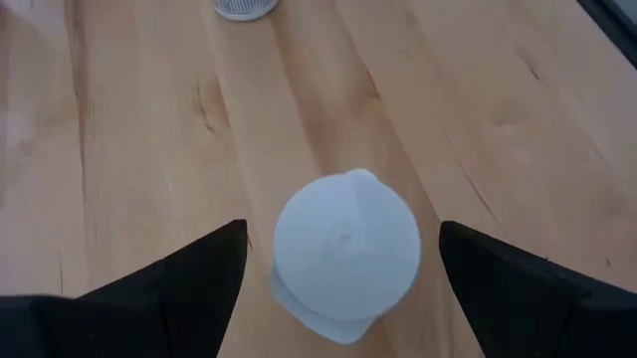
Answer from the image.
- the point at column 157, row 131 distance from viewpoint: 8 inches
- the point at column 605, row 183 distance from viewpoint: 7 inches
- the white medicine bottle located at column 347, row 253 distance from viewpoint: 3 inches
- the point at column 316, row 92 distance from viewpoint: 8 inches
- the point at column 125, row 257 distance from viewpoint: 7 inches
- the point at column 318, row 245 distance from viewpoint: 3 inches
